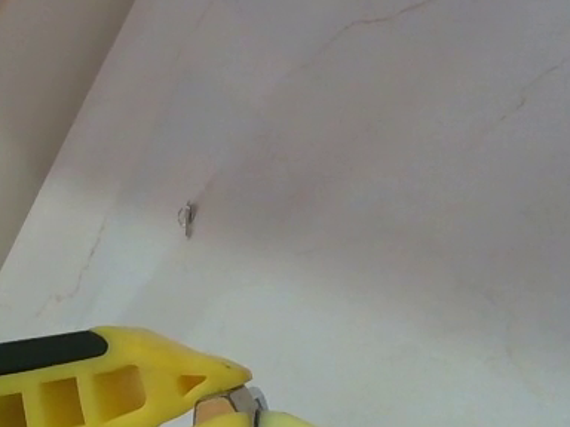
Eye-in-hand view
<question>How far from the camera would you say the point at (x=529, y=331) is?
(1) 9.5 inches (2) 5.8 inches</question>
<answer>1</answer>
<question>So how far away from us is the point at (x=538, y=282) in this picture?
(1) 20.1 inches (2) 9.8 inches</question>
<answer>2</answer>
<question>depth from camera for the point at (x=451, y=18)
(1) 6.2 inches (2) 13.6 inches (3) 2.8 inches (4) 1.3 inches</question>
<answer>2</answer>
